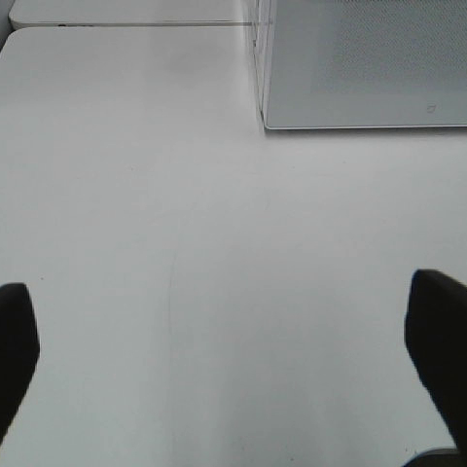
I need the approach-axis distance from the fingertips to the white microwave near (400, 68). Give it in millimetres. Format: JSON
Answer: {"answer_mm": 390}
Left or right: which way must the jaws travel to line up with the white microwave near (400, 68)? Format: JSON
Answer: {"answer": "right"}
